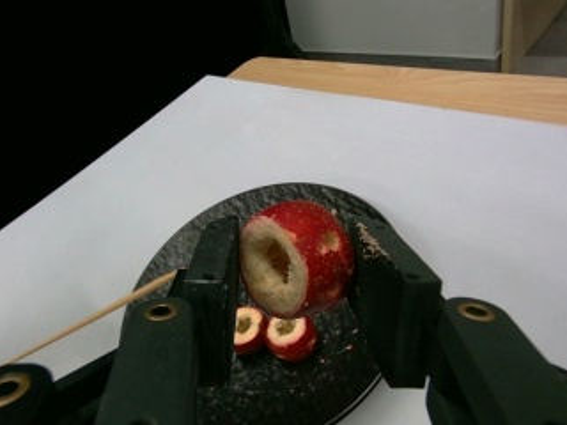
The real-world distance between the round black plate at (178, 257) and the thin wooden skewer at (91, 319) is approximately 3.7 inches.
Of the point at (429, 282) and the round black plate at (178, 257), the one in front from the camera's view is the point at (429, 282).
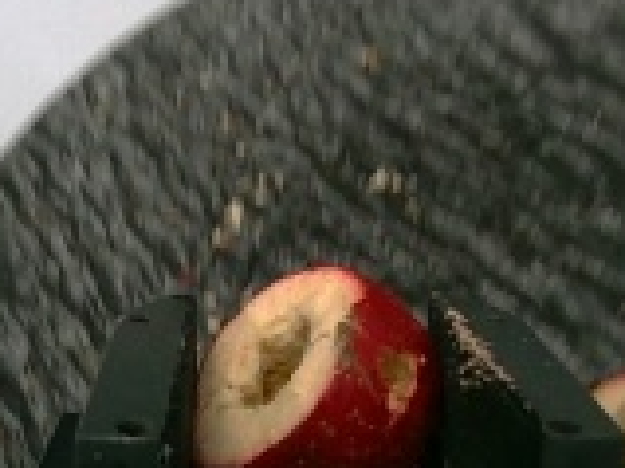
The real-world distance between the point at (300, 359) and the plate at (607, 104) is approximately 4.0 inches.
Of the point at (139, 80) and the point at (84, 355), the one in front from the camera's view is the point at (84, 355).
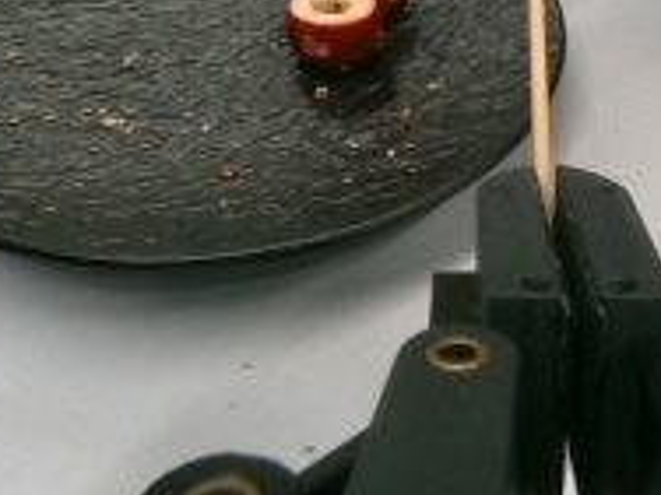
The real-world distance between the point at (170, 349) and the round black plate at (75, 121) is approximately 3.1 inches.
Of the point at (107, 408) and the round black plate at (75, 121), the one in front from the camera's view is the point at (107, 408).
